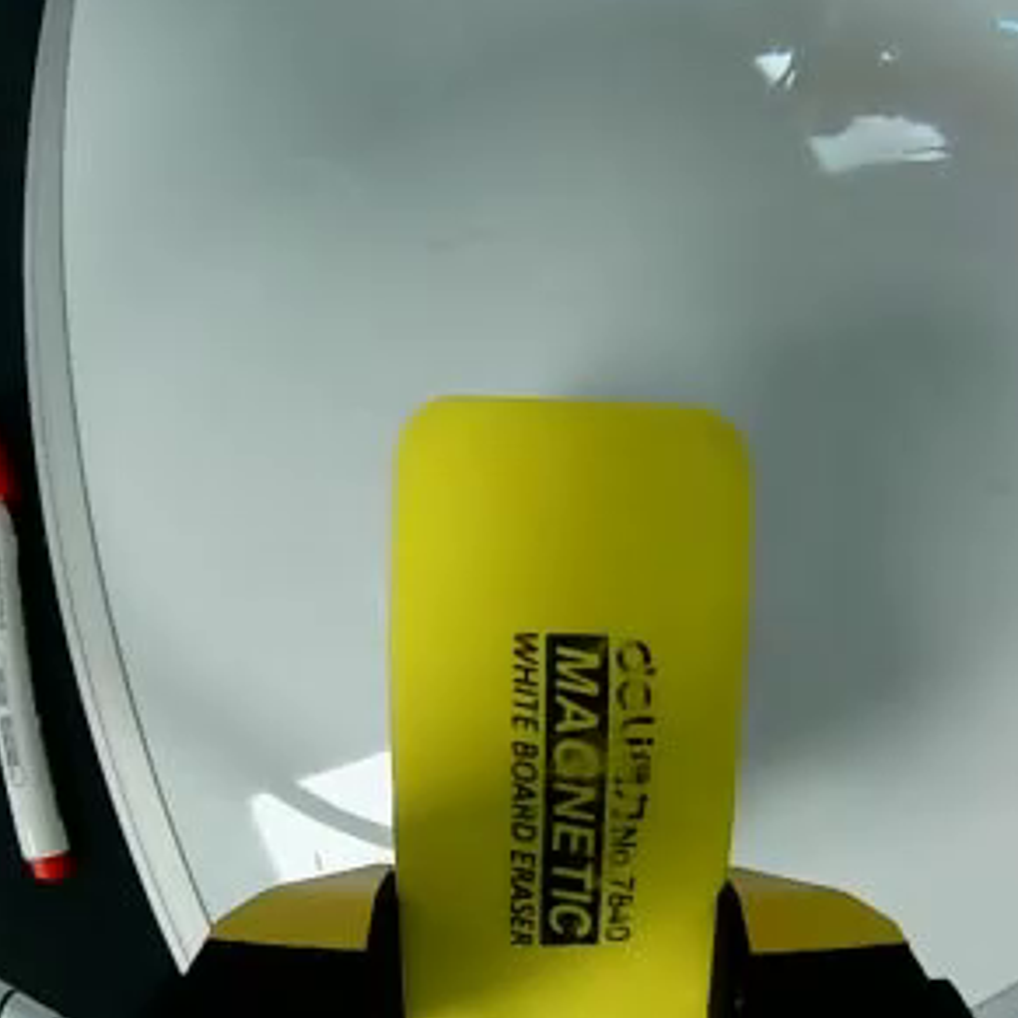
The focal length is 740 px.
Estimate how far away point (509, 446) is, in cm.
9.2
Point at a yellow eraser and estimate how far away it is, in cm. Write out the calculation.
Location: (564, 533)
Edges: (393, 750), (736, 750)
Apparent span = 736 - 393 = 343 px
Actual span ≈ 4.4 cm
Distance from the camera = focal length * actual span / apparent span = 740 * 4.4 / 343 = 9.5 cm
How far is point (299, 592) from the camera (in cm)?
17.8
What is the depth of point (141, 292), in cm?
18.7
